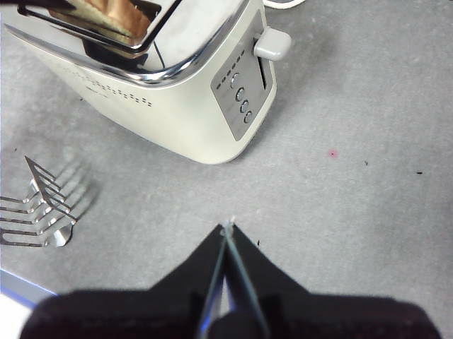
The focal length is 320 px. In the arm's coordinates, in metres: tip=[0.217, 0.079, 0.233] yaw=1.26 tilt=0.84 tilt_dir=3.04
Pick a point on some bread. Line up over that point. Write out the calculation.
Bread: pixel (117, 15)
Spot straight below the gripper: (277, 283)
Gap right in the picture ~ -0.092 m
Gap up in the picture ~ 0.173 m
Picture right, in the arm's axes = (cos(yaw), sin(yaw)) = (cos(1.26), sin(1.26)) = (0.306, 0.952)
Picture up, in the arm's axes = (-sin(yaw), cos(yaw)) = (-0.952, 0.306)
Move = gap right * picture right + gap up * picture up = -0.092 * (0.306, 0.952) + 0.173 * (-0.952, 0.306) = (-0.193, -0.035) m
New position = tip + move = (0.217, 0.079) + (-0.193, -0.035) = (0.024, 0.044) m
Distance to move = sqrt((-0.193)**2 + (-0.035)**2) = 0.196 m
Lined up to begin with (within 0.02 m)? 0.196 >= 0.02, so no
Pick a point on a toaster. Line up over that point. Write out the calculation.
Toaster: pixel (191, 85)
Spot straight below the gripper: (277, 283)
Gap right in the picture ~ -0.045 m
Gap up in the picture ~ 0.130 m
Picture right, in the arm's axes = (cos(yaw), sin(yaw)) = (cos(1.26), sin(1.26)) = (0.306, 0.952)
Picture up, in the arm's axes = (-sin(yaw), cos(yaw)) = (-0.952, 0.306)
Move = gap right * picture right + gap up * picture up = -0.045 * (0.306, 0.952) + 0.130 * (-0.952, 0.306) = (-0.138, -0.003) m
New position = tip + move = (0.217, 0.079) + (-0.138, -0.003) = (0.079, 0.076) m
Distance to move = sqrt((-0.138)**2 + (-0.003)**2) = 0.138 m
Lined up to begin with (within 0.02 m)? 0.138 >= 0.02, so no
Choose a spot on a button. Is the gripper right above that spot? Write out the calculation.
Button: pixel (241, 92)
Spot straight below the gripper: (277, 283)
Gap right in the picture ~ -0.016 m
Gap up in the picture ~ 0.163 m
Picture right, in the arm's axes = (cos(yaw), sin(yaw)) = (cos(1.26), sin(1.26)) = (0.306, 0.952)
Picture up, in the arm's axes = (-sin(yaw), cos(yaw)) = (-0.952, 0.306)
Move = gap right * picture right + gap up * picture up = -0.016 * (0.306, 0.952) + 0.163 * (-0.952, 0.306) = (-0.160, 0.035) m
New position = tip + move = (0.217, 0.079) + (-0.160, 0.035) = (0.057, 0.114) m
Distance to move = sqrt((-0.160)**2 + 0.035**2) = 0.164 m
Lined up (within 0.02 m)? 0.164 >= 0.02, so no
